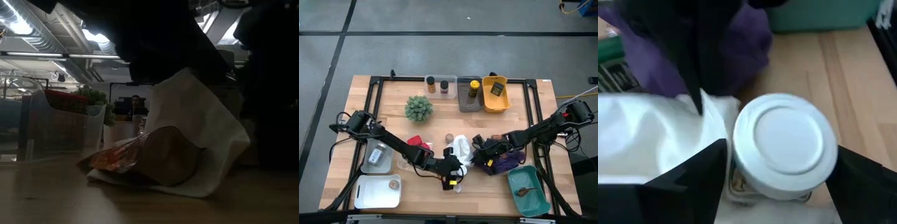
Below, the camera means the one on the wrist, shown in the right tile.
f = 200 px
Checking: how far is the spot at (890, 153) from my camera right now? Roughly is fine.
Approx. 0.21 meters
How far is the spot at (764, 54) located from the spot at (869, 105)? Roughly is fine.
Approx. 0.14 meters
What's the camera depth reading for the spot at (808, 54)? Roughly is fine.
Approx. 0.28 meters
